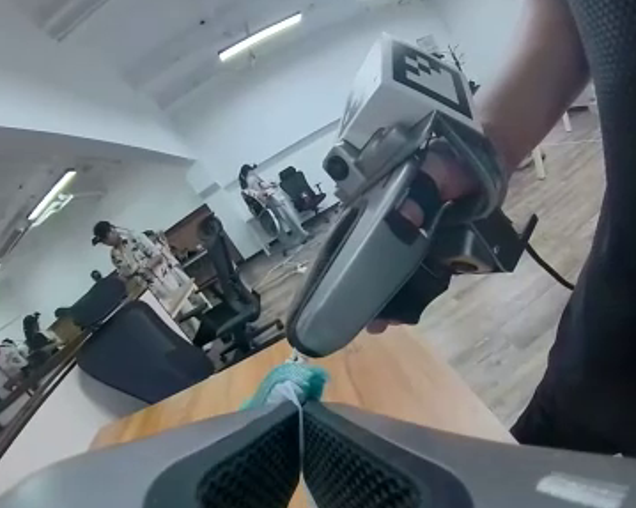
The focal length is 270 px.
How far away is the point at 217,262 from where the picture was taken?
1728 mm

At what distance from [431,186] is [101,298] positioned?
1211 mm

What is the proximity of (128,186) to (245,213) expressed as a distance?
7.129ft

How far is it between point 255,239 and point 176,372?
12.285ft

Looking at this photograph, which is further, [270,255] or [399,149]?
[270,255]

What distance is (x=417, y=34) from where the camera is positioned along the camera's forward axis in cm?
379.0

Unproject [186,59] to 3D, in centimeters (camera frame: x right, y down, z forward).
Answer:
(-177.2, -274.9, 303.0)

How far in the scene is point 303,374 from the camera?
0.12 meters

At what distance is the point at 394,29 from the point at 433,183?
17.701 feet

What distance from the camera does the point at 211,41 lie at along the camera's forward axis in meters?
2.96

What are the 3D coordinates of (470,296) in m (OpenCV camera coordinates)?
(0.905, 0.243, 1.461)

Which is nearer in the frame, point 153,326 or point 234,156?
point 153,326

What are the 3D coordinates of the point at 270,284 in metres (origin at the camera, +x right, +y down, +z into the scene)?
(-0.614, 0.387, 3.370)

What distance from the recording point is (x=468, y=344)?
119.2cm

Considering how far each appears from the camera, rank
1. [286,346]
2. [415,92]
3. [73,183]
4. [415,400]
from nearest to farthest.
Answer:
[415,92], [415,400], [286,346], [73,183]

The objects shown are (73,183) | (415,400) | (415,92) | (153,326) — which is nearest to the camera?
(415,92)

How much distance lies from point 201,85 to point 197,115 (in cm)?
50.7

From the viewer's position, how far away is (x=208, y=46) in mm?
3024

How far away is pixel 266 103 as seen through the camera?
4.02 metres

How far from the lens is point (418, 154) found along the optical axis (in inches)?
5.14

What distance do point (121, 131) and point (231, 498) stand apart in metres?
2.95

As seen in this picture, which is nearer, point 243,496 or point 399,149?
point 243,496

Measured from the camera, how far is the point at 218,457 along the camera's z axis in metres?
0.06
